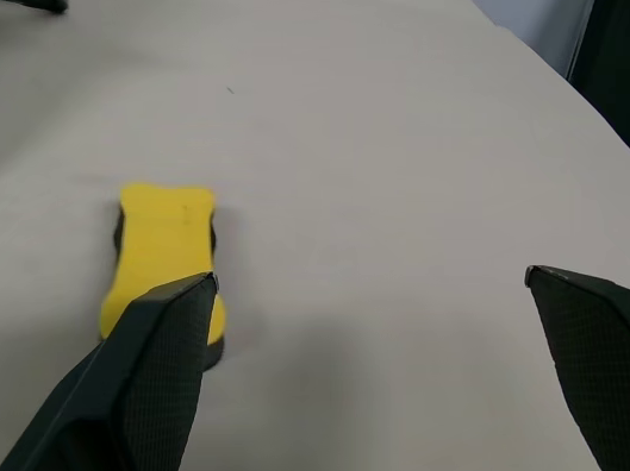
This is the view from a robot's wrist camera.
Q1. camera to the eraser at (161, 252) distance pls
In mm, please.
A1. The depth is 144 mm.

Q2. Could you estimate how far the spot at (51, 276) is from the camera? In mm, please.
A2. I'd estimate 147 mm.

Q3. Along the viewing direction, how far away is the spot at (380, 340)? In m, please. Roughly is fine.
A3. Roughly 0.16 m from the viewpoint.

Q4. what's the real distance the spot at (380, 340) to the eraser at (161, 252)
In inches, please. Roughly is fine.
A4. roughly 3 in

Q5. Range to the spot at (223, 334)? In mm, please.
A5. Roughly 140 mm.

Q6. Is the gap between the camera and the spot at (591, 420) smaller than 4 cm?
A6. Nope

